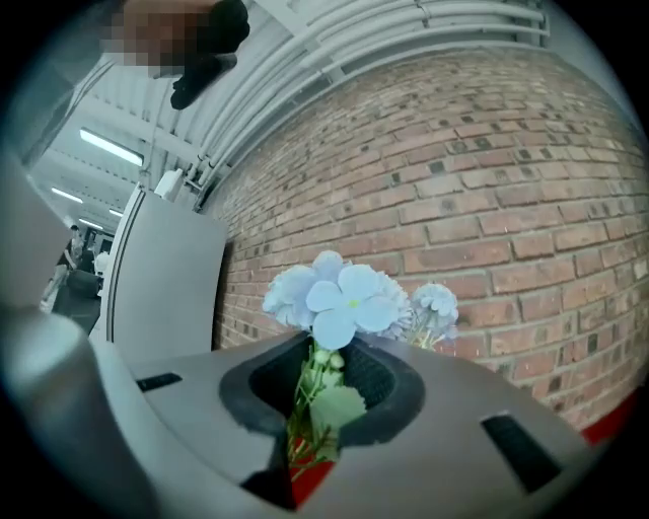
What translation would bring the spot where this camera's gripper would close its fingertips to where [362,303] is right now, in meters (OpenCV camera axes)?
(0.030, -0.026, -0.020)

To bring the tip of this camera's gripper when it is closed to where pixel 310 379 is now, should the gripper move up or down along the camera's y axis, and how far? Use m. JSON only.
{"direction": "down", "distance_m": 0.027}

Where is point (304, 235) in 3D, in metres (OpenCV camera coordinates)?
(-0.065, -0.076, 0.515)

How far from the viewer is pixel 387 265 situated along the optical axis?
0.34m

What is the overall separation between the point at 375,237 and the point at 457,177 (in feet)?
0.85

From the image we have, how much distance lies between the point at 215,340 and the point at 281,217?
2.760 feet

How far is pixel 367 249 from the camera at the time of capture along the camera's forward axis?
0.38m

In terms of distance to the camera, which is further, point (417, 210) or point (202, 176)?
point (202, 176)

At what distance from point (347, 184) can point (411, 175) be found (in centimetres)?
19.6

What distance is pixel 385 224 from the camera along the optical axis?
1.186 ft

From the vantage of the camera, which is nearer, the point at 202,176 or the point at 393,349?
the point at 393,349

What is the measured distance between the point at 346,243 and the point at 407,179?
240 millimetres

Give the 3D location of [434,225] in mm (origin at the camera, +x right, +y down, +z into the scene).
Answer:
(245, -72, 293)

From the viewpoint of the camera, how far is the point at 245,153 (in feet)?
4.61

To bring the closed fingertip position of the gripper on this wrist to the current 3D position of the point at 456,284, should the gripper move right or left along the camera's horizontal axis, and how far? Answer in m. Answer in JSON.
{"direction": "right", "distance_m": 0.269}

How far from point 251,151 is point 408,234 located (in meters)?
1.66

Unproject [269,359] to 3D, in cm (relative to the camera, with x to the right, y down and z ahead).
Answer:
(-2.5, 4.7, 6.2)

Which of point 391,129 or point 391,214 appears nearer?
point 391,214

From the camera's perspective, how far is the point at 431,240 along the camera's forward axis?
11.46 inches

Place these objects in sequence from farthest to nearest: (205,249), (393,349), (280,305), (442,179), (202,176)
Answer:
(202,176), (205,249), (442,179), (280,305), (393,349)

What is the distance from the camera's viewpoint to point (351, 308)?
0.09 metres

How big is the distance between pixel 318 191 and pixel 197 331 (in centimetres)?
86.1

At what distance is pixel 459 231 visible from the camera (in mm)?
259

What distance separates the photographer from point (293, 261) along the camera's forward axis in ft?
1.70

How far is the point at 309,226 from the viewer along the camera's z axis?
20.14 inches

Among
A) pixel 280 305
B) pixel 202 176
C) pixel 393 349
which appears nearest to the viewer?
pixel 393 349

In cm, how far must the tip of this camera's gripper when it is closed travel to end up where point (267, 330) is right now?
49.9
